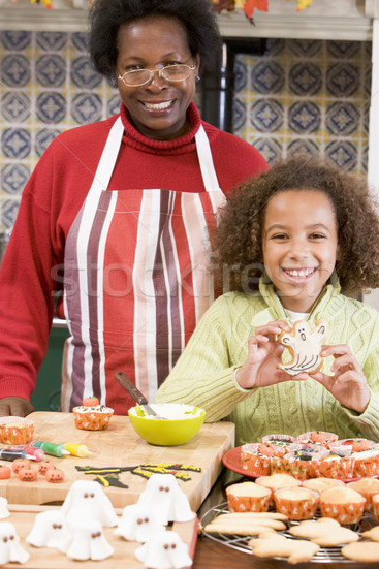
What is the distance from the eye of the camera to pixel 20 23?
108 inches

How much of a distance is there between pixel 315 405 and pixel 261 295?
25 centimetres

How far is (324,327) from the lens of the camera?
3.82 feet

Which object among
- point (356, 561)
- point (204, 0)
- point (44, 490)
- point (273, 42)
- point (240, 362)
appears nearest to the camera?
point (356, 561)

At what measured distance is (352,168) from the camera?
10.6 ft

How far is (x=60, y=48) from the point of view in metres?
3.22

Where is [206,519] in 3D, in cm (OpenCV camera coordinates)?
(2, 28, 93)

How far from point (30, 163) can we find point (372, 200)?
204cm

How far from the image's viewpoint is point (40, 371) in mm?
2699

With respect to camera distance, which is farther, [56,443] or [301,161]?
[301,161]

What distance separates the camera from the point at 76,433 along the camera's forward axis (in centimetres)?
121

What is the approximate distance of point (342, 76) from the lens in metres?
3.17

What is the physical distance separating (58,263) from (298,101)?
70.5 inches

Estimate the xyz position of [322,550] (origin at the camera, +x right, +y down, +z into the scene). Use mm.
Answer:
(137, 274, 806)

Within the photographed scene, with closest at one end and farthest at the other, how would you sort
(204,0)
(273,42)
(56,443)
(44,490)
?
(44,490) → (56,443) → (204,0) → (273,42)

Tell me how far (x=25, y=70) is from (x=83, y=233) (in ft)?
6.14

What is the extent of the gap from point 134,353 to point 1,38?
2097 mm

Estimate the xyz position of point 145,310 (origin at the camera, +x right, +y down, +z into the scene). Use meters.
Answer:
(-0.09, 0.05, 1.61)

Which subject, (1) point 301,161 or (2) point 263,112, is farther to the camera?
(2) point 263,112

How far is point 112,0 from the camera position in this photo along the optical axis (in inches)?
62.8

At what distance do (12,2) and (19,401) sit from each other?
1.68 meters

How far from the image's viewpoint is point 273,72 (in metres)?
3.17

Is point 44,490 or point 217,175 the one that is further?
point 217,175
